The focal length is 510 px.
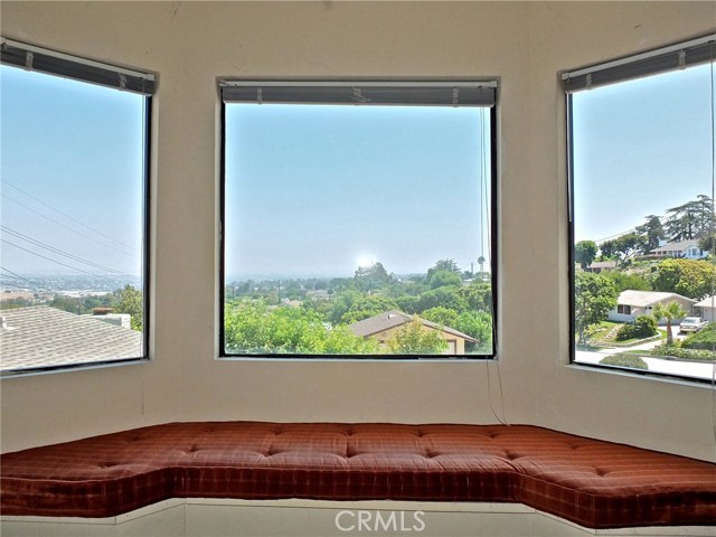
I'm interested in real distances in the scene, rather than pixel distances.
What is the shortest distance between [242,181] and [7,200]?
110 centimetres

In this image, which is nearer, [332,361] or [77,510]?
[77,510]

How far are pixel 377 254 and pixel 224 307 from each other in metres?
0.89

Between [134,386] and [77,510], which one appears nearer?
[77,510]

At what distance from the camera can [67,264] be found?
2.49 metres

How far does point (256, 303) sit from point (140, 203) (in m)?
0.81

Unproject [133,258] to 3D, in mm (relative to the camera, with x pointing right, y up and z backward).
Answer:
(-1175, 50, -2660)

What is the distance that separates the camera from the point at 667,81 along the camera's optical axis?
7.66 feet

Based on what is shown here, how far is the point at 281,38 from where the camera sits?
106 inches

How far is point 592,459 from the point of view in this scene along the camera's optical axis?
2090 mm

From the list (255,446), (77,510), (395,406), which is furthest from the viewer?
(395,406)

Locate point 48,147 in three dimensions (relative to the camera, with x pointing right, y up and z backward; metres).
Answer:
(-1.49, 0.59, -2.45)

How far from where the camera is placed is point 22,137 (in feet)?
7.84

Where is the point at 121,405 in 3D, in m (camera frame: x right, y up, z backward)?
(-1.18, -0.68, -2.53)

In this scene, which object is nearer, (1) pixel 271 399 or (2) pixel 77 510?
(2) pixel 77 510

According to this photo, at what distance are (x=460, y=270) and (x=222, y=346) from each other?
136 centimetres

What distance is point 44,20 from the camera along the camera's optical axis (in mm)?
2369

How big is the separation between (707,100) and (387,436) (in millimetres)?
2072

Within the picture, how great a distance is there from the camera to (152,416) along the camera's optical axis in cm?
261

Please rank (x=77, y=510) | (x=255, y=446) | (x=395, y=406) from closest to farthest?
(x=77, y=510) < (x=255, y=446) < (x=395, y=406)

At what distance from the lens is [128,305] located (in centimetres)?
263

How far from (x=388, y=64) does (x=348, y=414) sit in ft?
6.10

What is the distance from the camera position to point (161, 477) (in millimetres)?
1952
